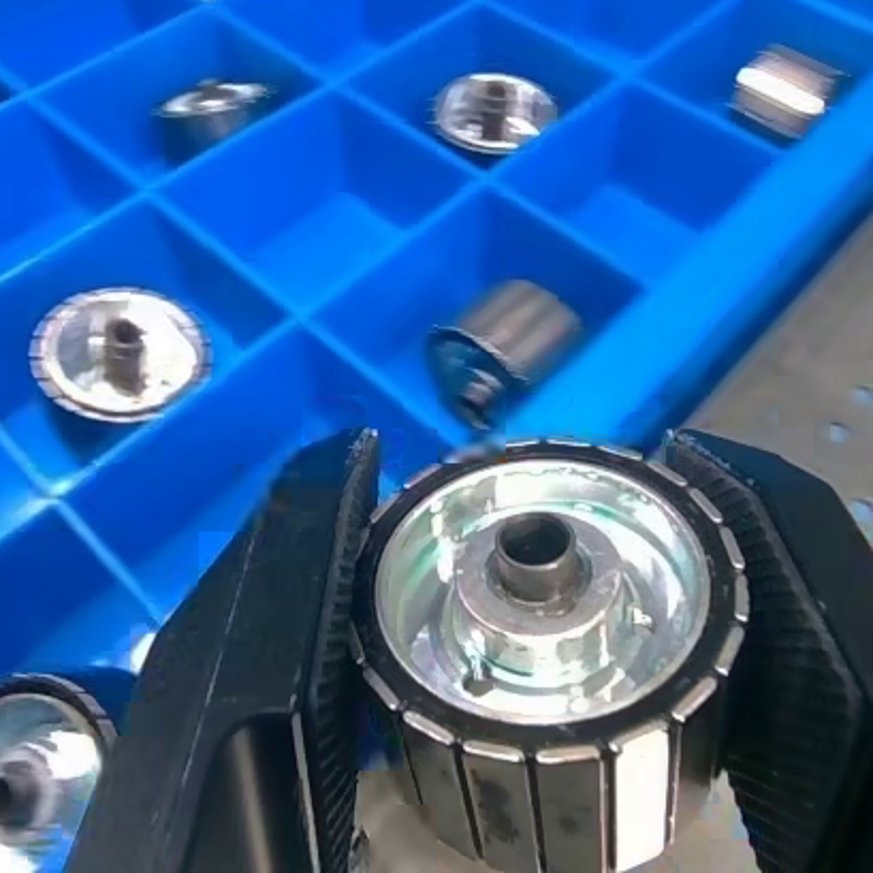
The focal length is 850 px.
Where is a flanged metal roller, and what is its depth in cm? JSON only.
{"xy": [553, 600], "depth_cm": 7.3}
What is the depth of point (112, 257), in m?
0.19
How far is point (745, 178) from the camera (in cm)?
21.2
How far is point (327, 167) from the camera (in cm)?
23.4
